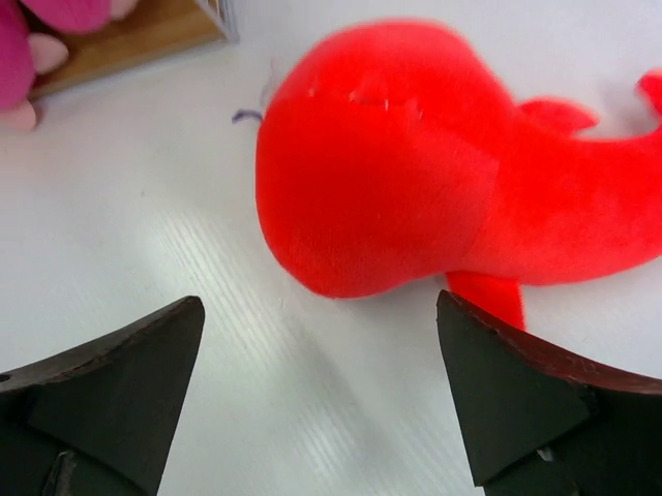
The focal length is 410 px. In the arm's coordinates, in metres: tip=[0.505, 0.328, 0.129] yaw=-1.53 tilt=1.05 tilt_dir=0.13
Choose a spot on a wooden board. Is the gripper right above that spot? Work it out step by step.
Wooden board: pixel (161, 28)
Spot straight below the gripper: (349, 309)
Error right in the picture ≈ -0.115 m
Error up in the picture ≈ 0.179 m
Picture right, in the arm's axes = (cos(yaw), sin(yaw)) = (cos(-1.53), sin(-1.53)) = (0.041, -0.999)
Picture up, in the arm's axes = (-sin(yaw), cos(yaw)) = (0.999, 0.041)
Move = error right · picture right + error up · picture up = -0.115 · (0.041, -0.999) + 0.179 · (0.999, 0.041) = (0.174, 0.122) m
Goal = tip + move = (0.505, 0.328) + (0.174, 0.122) = (0.679, 0.450) m
Distance to move = √(0.174² + 0.122²) = 0.213 m
Lined up (within 0.02 m)? 0.213 ≥ 0.02, so no
